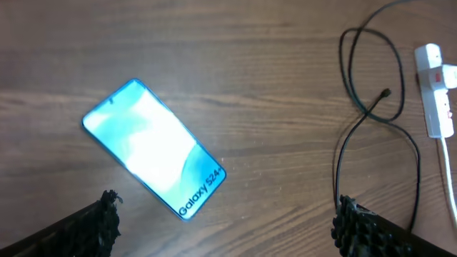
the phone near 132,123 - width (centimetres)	7.6
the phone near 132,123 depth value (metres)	0.248
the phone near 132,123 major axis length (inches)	6.2
